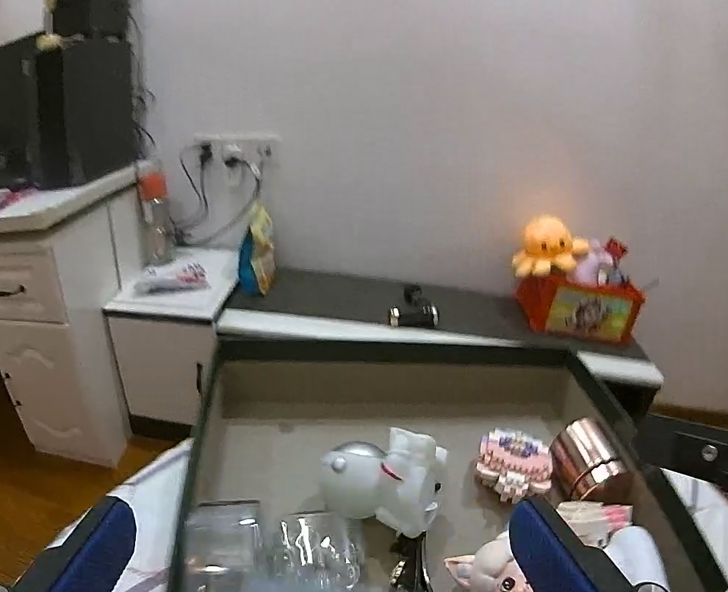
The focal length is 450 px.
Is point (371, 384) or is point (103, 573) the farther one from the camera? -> Point (371, 384).
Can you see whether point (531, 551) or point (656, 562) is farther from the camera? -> Point (656, 562).
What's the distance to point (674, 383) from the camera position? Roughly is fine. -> About 144 cm.
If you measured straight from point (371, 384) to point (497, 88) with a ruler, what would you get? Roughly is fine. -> About 106 cm.
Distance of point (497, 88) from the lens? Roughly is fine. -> About 110 cm.
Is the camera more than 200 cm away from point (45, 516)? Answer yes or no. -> No.
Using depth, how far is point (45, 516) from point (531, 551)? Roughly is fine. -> About 124 cm.
